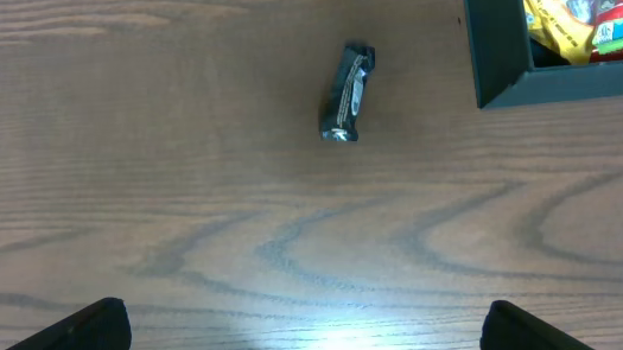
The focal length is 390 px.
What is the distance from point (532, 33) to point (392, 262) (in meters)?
0.201

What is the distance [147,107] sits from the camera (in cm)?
34.1

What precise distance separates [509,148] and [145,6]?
34.5 cm

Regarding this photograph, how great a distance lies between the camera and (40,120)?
1.132 ft

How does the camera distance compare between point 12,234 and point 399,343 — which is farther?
point 12,234

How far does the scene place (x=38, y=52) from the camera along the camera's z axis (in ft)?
1.160

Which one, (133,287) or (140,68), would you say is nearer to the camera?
(133,287)

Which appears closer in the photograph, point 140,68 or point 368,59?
point 368,59

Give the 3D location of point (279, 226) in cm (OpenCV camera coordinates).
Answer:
(-2.7, 4.3, 32.1)

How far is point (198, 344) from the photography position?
0.312 meters

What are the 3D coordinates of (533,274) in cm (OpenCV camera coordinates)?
(17.5, 7.9, 30.5)

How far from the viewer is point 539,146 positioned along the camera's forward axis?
31.8 cm

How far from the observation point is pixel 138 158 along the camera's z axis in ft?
1.100

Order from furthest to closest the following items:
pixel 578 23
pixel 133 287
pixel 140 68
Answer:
pixel 140 68 → pixel 133 287 → pixel 578 23

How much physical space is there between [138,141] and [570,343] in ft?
1.113

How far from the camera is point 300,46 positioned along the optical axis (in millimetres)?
340

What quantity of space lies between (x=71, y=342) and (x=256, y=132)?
0.884 feet

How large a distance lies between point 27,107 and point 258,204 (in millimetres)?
235

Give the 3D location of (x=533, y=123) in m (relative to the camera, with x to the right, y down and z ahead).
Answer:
(0.182, -0.042, 0.320)

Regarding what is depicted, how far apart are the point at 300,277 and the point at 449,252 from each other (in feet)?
0.399

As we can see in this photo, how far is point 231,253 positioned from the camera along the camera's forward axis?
320 millimetres

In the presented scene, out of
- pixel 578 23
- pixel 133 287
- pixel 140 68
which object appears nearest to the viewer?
pixel 578 23

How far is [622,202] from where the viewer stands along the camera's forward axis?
308 mm
